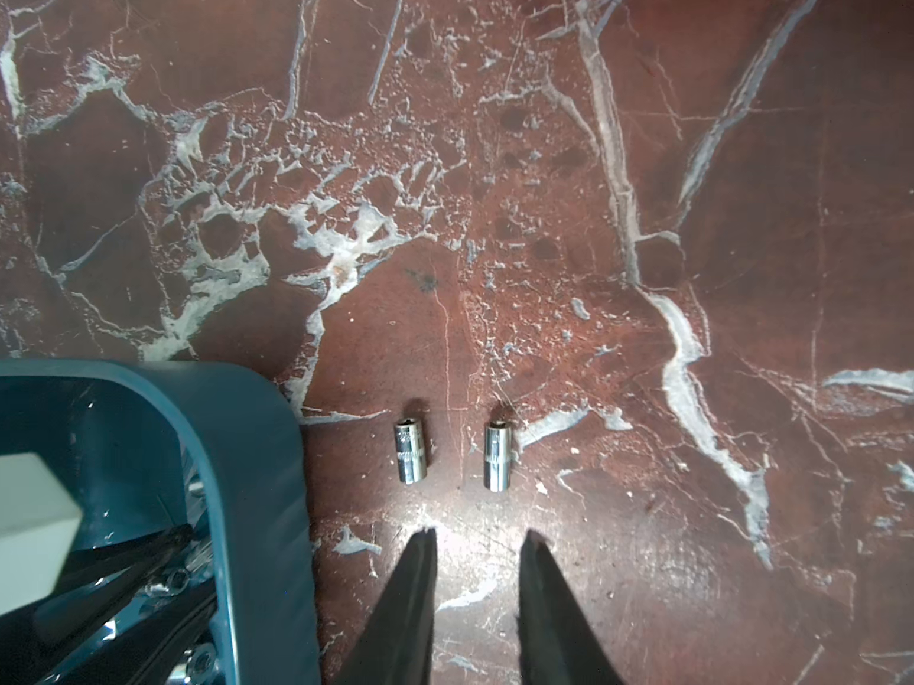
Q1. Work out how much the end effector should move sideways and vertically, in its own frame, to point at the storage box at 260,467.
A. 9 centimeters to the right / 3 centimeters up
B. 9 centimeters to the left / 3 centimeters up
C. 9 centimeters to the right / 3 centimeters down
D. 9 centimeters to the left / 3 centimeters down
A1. D

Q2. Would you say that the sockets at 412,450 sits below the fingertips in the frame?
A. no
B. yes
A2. A

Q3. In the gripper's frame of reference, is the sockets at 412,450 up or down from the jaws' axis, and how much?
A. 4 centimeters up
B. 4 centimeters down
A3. B

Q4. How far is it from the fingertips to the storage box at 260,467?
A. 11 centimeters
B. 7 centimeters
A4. A

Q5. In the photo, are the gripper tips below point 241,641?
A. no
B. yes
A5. A

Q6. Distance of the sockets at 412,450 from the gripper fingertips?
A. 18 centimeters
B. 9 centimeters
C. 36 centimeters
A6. B

